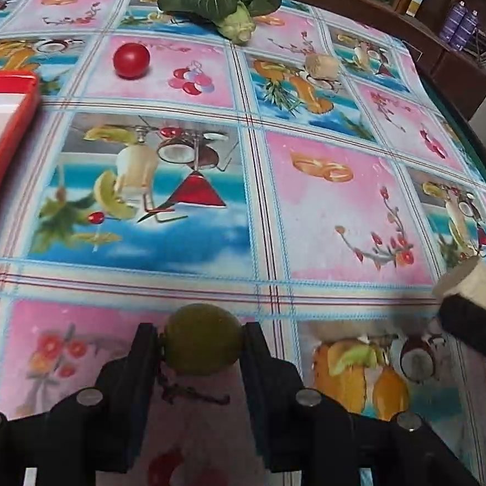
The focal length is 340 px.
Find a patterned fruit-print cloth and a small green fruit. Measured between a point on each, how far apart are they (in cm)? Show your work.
Patterned fruit-print cloth: pixel (340, 174), depth: about 23.7 cm
Small green fruit: pixel (203, 339), depth: about 10.2 cm
Difference across the image: about 13.4 cm
Depth difference = 23.7 - 10.2 = 13.5 cm
Straight-line distance = sqrt(difference across the image^2 + depth difference^2) = sqrt(13.4^2 + 13.5^2) = 19.0 cm
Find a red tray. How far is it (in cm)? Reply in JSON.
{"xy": [3, 151], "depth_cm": 15.8}
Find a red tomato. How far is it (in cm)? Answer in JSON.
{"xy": [130, 59], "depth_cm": 24.1}
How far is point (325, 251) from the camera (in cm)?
19.5
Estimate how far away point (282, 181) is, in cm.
22.0
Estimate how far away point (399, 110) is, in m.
0.334
